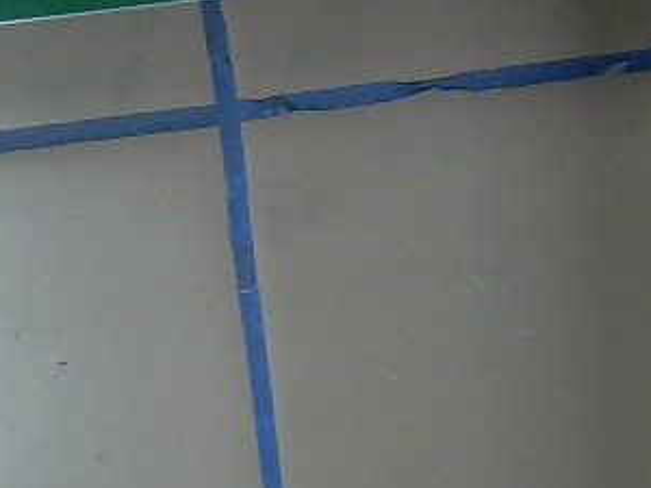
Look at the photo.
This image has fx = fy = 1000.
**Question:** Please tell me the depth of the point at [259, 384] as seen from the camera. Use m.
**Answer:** Seen from the camera, the point at [259, 384] lies at a depth of 0.493 metres.

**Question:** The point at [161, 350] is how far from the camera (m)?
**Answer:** The camera is separated from the point at [161, 350] by 0.484 metres.

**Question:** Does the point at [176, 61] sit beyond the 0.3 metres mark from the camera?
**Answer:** Yes.

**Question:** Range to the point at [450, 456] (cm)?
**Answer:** In camera coordinates, the point at [450, 456] has a depth of 51.3 centimetres.

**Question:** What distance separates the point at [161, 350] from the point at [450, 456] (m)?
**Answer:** The 3D distance between the point at [161, 350] and the point at [450, 456] comes to 0.155 metres.

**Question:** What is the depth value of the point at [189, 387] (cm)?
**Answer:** The point at [189, 387] sits 48.9 centimetres from the camera.

